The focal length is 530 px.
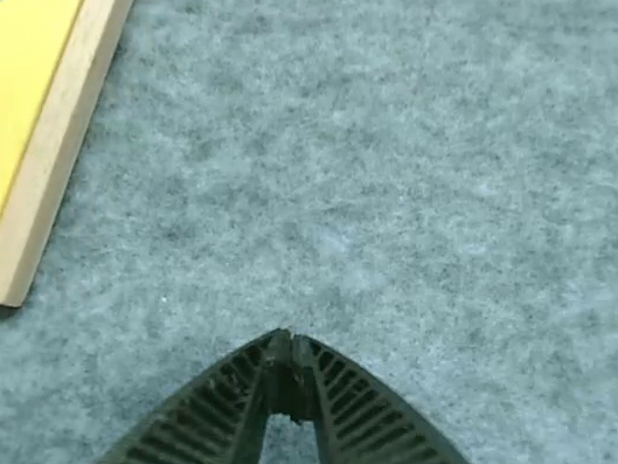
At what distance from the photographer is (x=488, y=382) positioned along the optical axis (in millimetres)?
135

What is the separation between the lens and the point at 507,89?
153mm

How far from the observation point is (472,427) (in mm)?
132

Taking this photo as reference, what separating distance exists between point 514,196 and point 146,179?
0.344 feet

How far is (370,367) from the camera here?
137mm

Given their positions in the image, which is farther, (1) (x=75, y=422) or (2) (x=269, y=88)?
(2) (x=269, y=88)

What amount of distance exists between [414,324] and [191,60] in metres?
0.103

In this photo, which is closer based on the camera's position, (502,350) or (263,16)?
(502,350)

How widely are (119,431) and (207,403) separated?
0.175 feet

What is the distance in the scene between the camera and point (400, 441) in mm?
87

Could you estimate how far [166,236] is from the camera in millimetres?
150

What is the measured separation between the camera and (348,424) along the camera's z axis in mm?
92

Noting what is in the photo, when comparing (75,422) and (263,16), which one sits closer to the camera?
(75,422)

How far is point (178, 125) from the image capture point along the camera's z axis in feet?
0.519

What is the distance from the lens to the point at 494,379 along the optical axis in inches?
5.30

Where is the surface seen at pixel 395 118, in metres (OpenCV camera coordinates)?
(0.025, -0.033, 0.154)

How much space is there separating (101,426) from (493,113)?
13.7 centimetres

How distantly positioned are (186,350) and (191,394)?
43 mm

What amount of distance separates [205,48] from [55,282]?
0.266ft

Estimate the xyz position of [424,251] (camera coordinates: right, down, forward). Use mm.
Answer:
(32, 5, 144)

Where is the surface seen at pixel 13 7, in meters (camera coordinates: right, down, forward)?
(-0.087, -0.066, 0.160)
